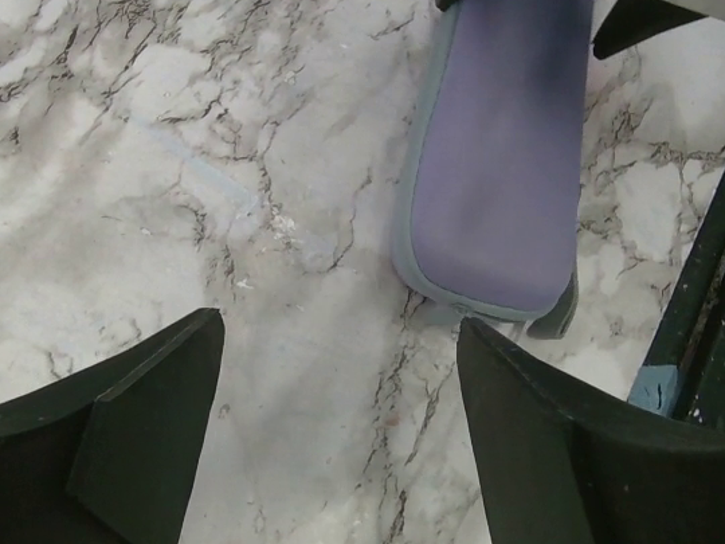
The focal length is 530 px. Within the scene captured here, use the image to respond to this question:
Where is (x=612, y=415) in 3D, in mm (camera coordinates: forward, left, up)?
(81, -39, -22)

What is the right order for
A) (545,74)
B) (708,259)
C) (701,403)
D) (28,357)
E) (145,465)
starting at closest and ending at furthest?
1. (145,465)
2. (28,357)
3. (545,74)
4. (701,403)
5. (708,259)

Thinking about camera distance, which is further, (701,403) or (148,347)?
(701,403)

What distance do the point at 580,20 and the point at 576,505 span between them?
22.0 cm

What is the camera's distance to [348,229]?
0.236 meters

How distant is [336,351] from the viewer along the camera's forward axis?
0.222 m

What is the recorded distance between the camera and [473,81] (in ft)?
0.688

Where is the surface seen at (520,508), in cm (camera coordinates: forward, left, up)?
(9.6, -2.9, -4.3)

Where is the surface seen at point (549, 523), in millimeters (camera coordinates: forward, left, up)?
(81, -29, -39)

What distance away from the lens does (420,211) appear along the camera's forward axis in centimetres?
19.6

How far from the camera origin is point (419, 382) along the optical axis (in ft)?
0.742

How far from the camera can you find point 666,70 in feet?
0.984

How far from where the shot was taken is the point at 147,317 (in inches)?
8.24

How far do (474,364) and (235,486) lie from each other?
11.9cm

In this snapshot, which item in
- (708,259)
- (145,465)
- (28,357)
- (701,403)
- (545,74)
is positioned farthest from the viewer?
(708,259)

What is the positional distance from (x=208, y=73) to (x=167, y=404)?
180 millimetres

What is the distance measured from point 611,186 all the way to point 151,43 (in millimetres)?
237

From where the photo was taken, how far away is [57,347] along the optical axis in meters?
0.200

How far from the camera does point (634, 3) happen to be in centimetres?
22.8

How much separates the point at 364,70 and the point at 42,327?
0.183 meters

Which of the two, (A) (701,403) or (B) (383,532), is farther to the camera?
(A) (701,403)

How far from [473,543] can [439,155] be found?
0.515 feet
